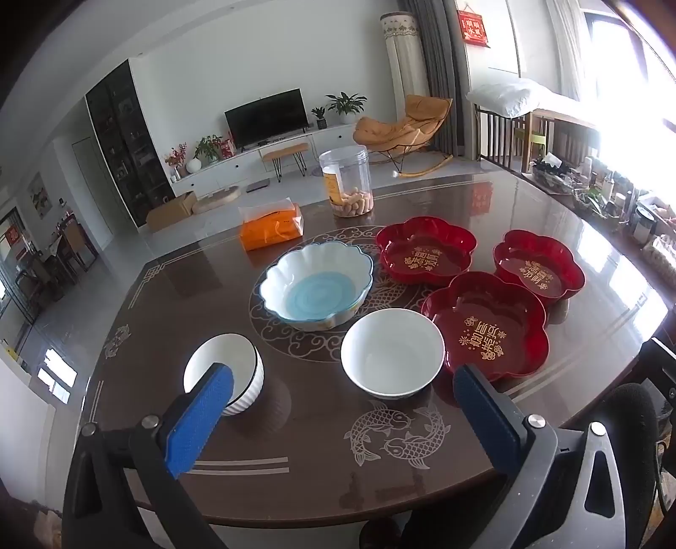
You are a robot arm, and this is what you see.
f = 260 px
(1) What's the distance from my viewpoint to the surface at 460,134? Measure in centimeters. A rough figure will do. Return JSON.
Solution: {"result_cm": 210}
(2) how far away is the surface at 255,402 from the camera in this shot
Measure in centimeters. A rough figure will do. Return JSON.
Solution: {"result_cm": 31}
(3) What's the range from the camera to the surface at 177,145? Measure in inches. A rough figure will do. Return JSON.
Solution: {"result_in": 89}
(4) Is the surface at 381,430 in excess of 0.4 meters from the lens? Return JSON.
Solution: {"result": false}
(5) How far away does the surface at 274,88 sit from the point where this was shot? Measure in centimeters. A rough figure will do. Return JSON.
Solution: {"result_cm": 213}
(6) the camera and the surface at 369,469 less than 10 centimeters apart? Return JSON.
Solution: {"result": false}
